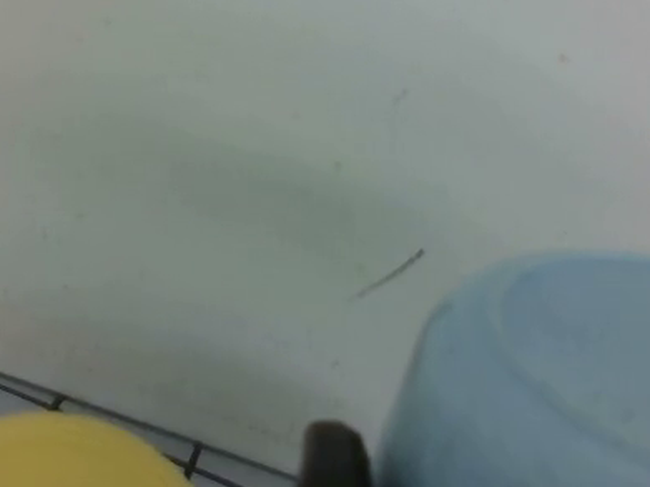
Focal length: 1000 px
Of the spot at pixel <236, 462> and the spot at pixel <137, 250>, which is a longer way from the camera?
The spot at pixel <236, 462>.
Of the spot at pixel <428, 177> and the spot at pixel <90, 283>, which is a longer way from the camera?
The spot at pixel <90, 283>.
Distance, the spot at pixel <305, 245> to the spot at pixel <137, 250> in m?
Around 0.044 metres.
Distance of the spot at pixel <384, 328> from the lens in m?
Around 0.252 metres.
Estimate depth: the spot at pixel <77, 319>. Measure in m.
Around 0.272 metres.
